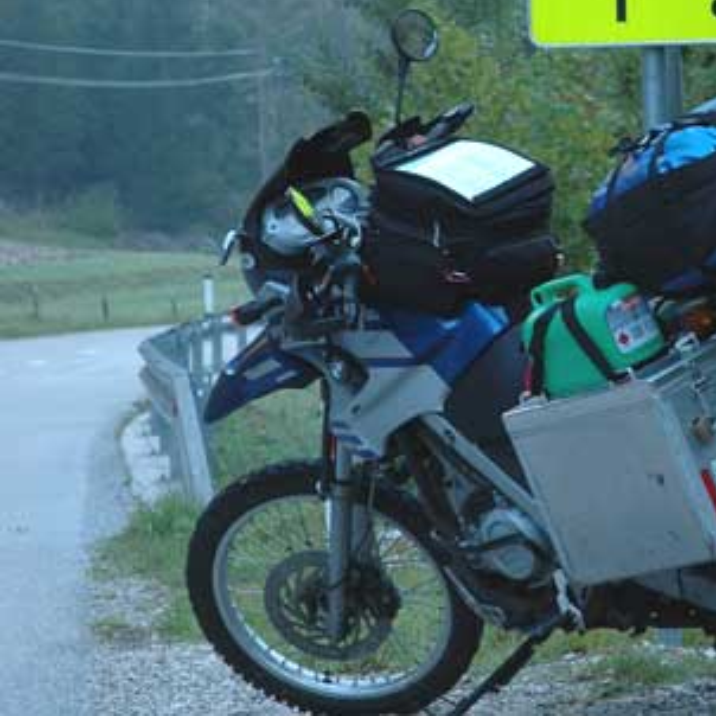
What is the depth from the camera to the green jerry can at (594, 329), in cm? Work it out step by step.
Edges: (521, 337), (665, 337)
Real size parallel to the image plane ≈ 29.3 cm
Apparent size = 665 - 521 = 144 px
Focal length ≈ 5250 px
Depth = focal length · real size / apparent size = 5250 · 29.3 / 144 = 1068.2 cm
